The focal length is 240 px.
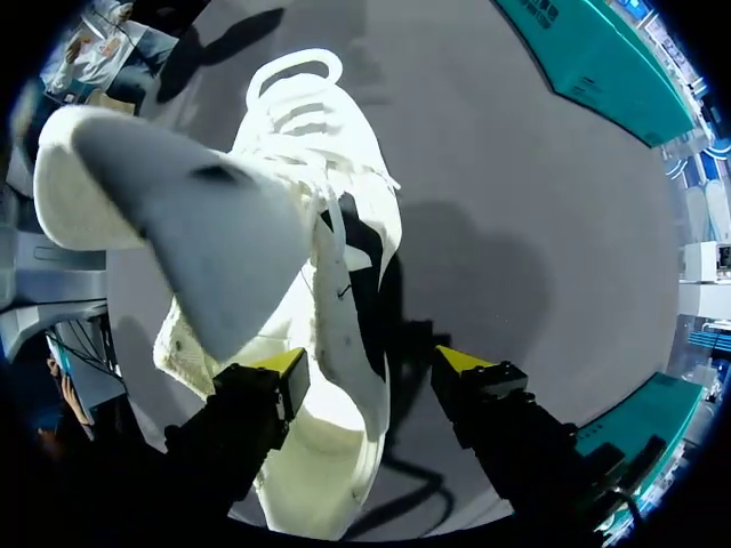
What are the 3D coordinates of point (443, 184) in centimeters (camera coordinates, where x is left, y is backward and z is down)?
(-5.6, -17.4, -6.1)

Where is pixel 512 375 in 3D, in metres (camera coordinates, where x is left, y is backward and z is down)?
(-0.051, -0.070, 0.041)

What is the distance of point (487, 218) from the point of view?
17.2 cm

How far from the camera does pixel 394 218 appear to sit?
173 mm

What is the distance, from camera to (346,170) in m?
0.17

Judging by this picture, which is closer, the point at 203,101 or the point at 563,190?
the point at 563,190

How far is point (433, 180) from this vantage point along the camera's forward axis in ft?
0.57

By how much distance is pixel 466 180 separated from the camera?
0.570ft

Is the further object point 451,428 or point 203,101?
point 203,101

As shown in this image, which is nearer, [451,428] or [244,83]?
[451,428]

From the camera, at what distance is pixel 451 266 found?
0.564 ft

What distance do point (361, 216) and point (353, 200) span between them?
13 mm

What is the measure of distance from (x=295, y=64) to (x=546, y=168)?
0.28 metres

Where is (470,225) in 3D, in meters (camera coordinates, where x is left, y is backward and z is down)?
(-0.076, -0.172, -0.029)

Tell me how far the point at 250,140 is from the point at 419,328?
207 mm

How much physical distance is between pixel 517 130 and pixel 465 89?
0.210ft

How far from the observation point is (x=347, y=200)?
0.17 m

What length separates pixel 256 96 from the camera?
0.18 metres

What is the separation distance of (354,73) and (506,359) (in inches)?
11.54

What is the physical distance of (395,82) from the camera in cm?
18.0

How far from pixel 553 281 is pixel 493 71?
0.23 meters
